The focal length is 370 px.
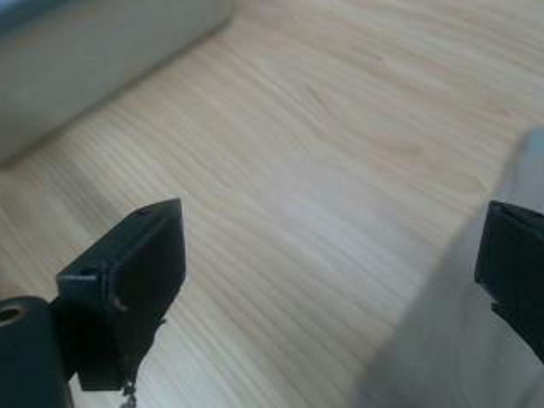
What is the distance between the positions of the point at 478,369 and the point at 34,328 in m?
0.162

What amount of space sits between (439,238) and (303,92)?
0.142m

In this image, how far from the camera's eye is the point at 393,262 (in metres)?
0.189

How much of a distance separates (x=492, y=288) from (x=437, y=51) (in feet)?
0.793

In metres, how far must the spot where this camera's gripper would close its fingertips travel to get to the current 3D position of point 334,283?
0.086

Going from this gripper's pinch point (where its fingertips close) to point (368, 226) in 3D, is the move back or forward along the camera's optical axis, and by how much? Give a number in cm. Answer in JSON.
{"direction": "forward", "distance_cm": 9.1}

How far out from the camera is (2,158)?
0.882 feet

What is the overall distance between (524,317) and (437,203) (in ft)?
0.448

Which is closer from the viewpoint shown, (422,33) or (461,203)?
(461,203)

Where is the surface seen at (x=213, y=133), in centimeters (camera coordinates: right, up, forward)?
(-4.0, 4.9, 26.1)

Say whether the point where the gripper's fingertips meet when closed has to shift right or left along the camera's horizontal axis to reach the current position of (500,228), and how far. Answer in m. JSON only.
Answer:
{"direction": "right", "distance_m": 0.037}

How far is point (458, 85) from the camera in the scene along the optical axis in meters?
0.250

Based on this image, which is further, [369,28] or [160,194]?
[369,28]

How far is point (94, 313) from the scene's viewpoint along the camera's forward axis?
65 mm

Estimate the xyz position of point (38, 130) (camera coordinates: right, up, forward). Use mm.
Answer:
(-166, 53, 272)

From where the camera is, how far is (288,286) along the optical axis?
0.192 m

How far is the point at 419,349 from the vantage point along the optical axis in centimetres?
16.4

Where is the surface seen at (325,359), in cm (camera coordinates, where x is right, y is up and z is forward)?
(2.5, -7.2, 17.0)

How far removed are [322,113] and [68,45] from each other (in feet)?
0.569

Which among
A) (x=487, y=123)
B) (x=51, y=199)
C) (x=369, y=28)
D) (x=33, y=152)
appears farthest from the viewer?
(x=369, y=28)

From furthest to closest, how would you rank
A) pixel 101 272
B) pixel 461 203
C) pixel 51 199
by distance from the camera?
pixel 51 199 → pixel 461 203 → pixel 101 272

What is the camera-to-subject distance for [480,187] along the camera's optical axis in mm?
204

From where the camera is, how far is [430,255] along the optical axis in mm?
188

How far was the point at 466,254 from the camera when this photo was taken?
0.185 meters

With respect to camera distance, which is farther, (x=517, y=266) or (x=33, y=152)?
(x=33, y=152)

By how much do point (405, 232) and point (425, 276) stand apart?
0.026 metres

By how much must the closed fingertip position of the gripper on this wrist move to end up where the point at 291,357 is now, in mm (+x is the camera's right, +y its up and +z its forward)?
(-6, -66, 61)
